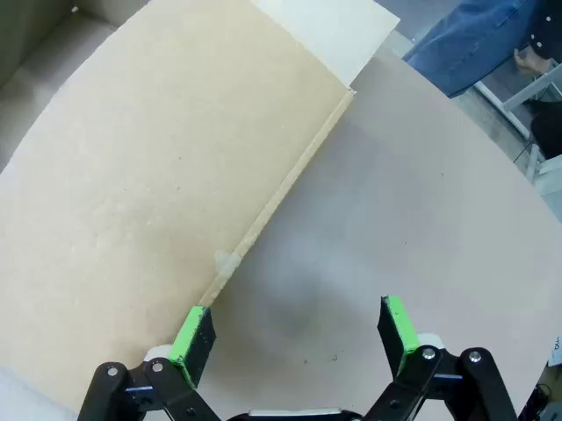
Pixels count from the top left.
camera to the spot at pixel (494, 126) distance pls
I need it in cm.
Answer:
130.2 centimeters.
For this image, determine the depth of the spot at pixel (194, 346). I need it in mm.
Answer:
110 millimeters.
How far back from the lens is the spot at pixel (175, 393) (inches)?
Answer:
3.1 inches.
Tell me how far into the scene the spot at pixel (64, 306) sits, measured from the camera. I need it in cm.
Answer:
11.4 centimeters.
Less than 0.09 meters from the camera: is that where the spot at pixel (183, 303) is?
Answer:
No.
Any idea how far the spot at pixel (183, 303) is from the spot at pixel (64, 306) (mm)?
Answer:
56 millimeters.
